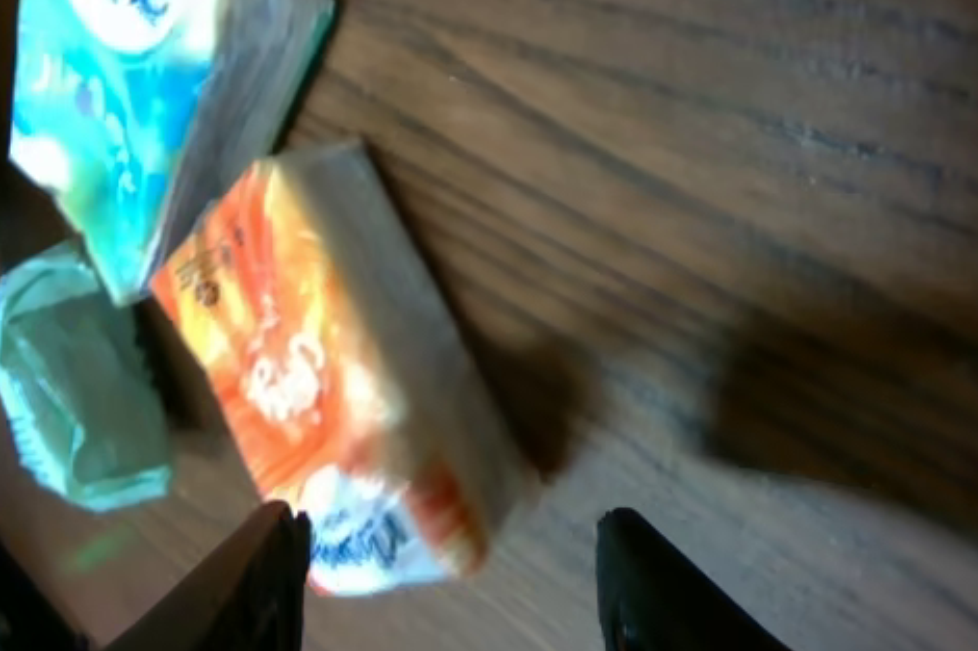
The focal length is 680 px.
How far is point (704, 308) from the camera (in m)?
0.096
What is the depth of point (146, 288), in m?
0.139
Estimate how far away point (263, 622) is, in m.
0.072
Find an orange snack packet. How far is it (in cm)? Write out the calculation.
Location: (294, 288)
Edge pixels: (238, 182), (447, 577)
Span in pixels = √((447 − 238)² + (577 − 182)²) = 447 px
True span ≈ 7.1 cm
Distance = focal length × true span / span in pixels = 680 × 7.1 / 447 = 10.8 cm
